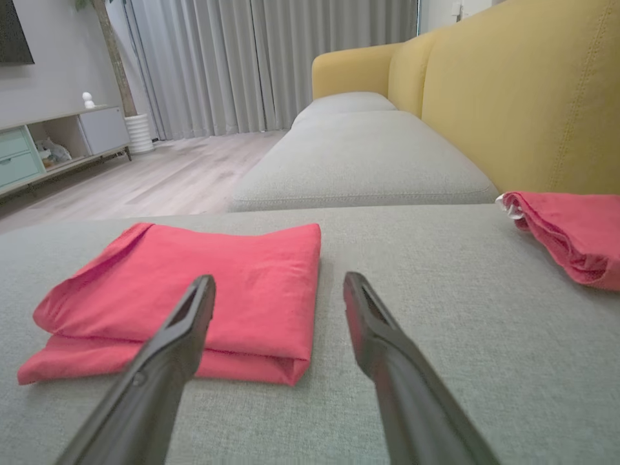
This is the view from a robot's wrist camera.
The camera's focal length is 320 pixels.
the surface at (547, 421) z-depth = 17 centimetres
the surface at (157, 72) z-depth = 354 centimetres
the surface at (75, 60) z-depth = 263 centimetres
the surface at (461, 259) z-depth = 31 centimetres
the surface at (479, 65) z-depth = 84 centimetres
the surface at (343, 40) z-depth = 328 centimetres
